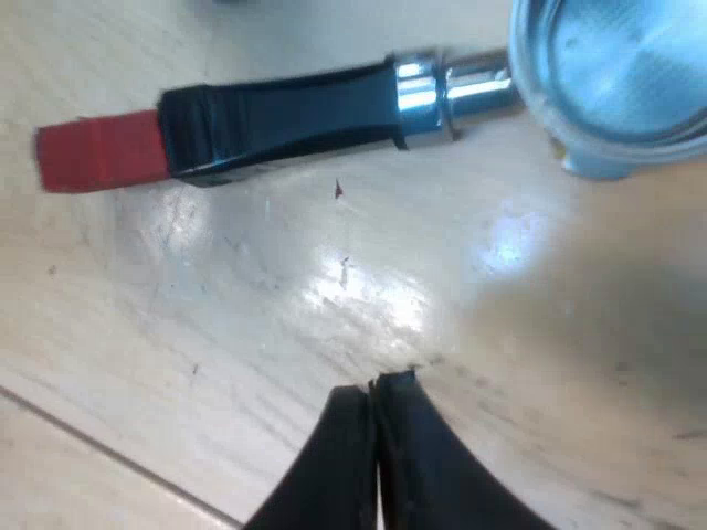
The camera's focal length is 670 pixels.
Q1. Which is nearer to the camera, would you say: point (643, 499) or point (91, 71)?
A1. point (643, 499)

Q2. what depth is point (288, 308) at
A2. 0.22 m

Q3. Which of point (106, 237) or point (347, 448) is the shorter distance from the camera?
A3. point (347, 448)

